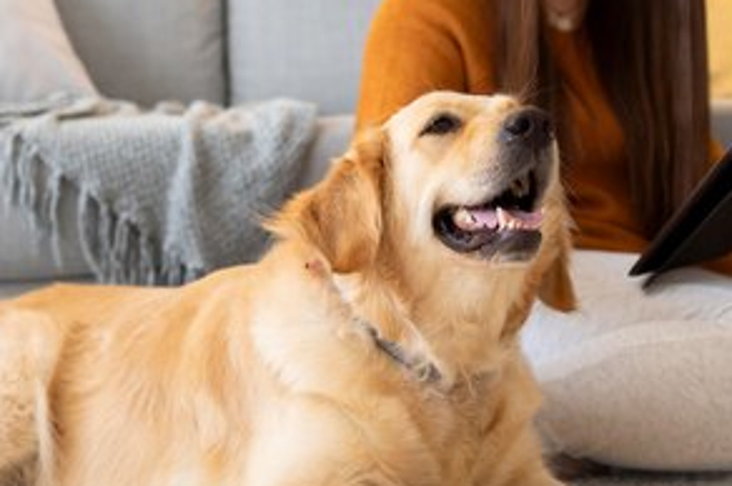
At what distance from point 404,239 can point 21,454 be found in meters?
0.58

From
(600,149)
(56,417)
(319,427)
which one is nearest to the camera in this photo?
(319,427)

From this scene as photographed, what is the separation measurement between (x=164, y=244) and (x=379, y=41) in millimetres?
776

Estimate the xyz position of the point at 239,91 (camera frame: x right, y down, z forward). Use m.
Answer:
(-0.29, -0.35, 3.62)

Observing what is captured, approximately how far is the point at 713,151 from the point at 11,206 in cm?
117

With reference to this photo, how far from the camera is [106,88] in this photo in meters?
3.56

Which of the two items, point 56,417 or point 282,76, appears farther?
point 282,76

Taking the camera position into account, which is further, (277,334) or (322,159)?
(322,159)

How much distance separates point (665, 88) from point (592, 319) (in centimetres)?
39

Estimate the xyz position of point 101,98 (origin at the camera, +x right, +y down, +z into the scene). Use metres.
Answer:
(-0.54, -0.30, 3.22)

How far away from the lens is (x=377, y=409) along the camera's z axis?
1.63m

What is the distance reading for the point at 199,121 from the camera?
2831mm

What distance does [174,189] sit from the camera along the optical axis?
2.74m

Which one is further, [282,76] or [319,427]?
[282,76]

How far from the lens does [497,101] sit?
167 centimetres

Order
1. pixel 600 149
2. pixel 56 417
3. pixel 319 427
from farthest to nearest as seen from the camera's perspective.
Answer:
pixel 600 149, pixel 56 417, pixel 319 427

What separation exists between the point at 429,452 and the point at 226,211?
1.19 metres

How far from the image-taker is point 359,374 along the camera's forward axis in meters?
1.64

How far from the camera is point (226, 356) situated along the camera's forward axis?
1765 millimetres

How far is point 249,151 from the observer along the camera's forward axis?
2776 millimetres

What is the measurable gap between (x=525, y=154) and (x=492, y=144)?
34mm

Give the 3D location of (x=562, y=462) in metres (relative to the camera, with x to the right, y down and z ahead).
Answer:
(0.28, 0.31, 2.26)

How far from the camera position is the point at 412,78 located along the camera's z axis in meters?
2.06
